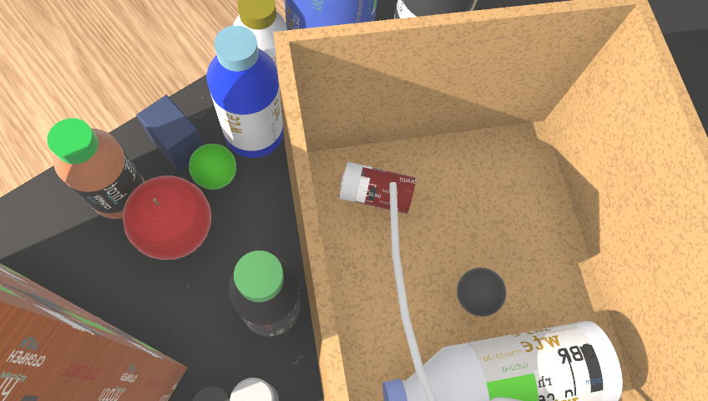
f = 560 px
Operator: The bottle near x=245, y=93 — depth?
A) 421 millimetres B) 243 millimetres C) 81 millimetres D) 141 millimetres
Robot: A) 421 millimetres
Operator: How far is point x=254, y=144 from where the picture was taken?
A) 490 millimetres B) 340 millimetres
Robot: A) 490 millimetres
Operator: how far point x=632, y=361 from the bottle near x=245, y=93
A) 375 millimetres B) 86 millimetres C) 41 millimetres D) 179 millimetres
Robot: A) 375 millimetres
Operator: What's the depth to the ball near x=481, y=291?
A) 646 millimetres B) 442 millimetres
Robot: B) 442 millimetres
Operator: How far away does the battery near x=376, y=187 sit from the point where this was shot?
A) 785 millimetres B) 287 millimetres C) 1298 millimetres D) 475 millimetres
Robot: D) 475 millimetres
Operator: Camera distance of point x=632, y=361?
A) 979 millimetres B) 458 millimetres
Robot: B) 458 millimetres
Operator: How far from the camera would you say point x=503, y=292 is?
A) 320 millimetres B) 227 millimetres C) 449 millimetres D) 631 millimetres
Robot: C) 449 millimetres
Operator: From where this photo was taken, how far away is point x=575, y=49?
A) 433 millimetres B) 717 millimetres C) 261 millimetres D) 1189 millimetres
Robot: A) 433 millimetres
